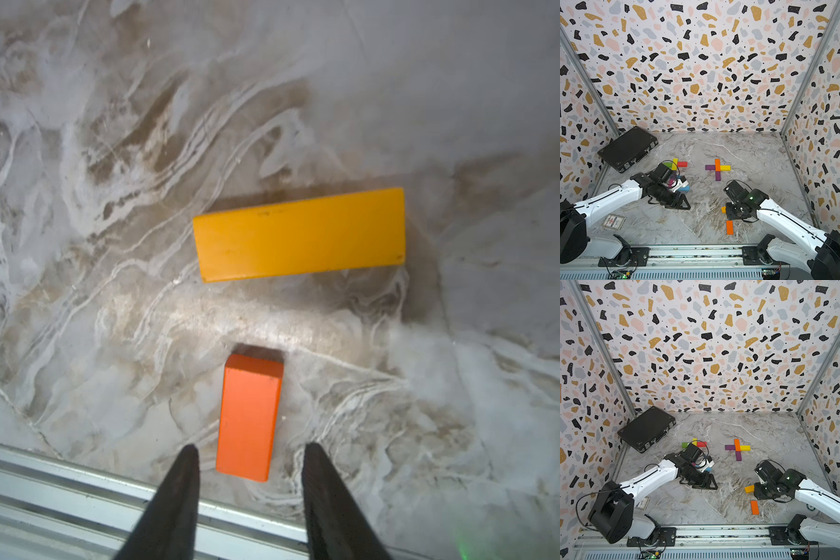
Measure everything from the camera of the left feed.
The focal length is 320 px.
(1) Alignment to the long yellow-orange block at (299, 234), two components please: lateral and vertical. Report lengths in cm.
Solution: Right 1.9 cm / up 4.3 cm.
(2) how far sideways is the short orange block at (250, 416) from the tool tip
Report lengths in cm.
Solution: Left 0.2 cm.
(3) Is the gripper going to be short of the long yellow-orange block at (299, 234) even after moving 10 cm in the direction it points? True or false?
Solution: False.
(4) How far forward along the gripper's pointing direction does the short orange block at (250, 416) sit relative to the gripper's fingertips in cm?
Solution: Approximately 5.3 cm.
